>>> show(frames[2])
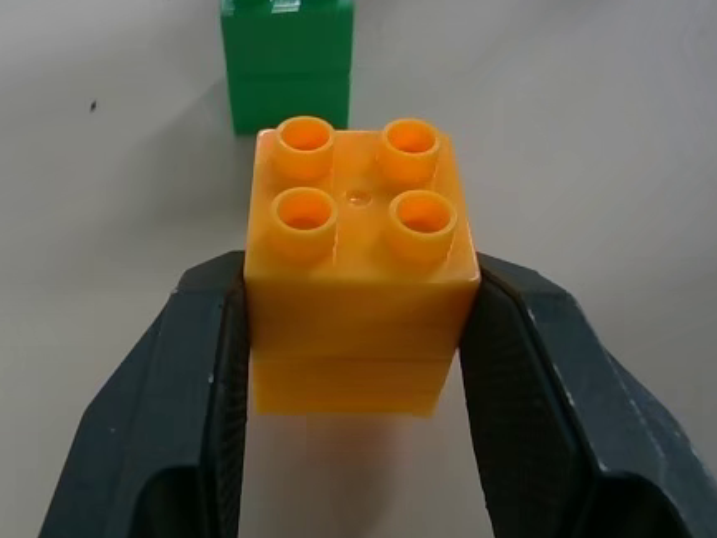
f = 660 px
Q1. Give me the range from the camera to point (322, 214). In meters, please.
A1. 0.090 meters

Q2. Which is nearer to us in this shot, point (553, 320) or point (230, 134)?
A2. point (553, 320)

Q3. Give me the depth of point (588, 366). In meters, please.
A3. 0.069 meters

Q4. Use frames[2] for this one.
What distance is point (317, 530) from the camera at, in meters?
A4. 0.100 meters

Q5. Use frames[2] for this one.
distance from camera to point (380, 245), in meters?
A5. 0.091 meters

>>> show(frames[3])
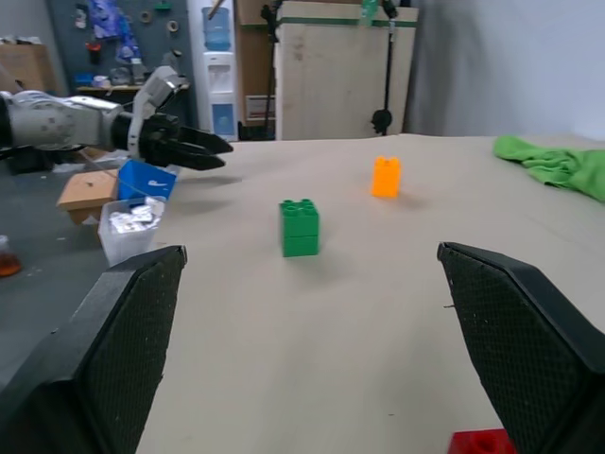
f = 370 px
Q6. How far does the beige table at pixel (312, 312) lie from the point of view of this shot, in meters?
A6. 0.254 meters

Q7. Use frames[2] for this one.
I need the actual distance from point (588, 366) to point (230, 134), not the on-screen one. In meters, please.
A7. 0.128 meters

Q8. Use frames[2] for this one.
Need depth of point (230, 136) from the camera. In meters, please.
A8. 0.173 meters

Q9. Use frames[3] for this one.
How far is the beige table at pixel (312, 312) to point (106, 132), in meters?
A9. 0.344 meters

